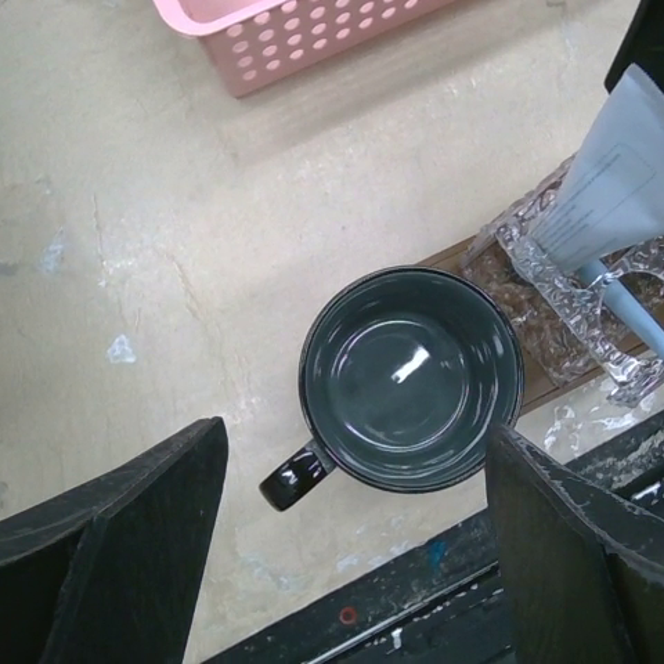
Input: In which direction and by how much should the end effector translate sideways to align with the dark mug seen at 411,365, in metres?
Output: For the dark mug seen at 411,365: 0.022 metres right.
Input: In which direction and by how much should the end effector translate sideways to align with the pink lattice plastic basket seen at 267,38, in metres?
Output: For the pink lattice plastic basket seen at 267,38: 0.054 metres left.
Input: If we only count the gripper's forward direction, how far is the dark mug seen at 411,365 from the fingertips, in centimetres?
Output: About 11.9 centimetres along the axis.
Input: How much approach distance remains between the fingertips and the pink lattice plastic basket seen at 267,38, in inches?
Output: Roughly 9.5 inches ahead of the tips.
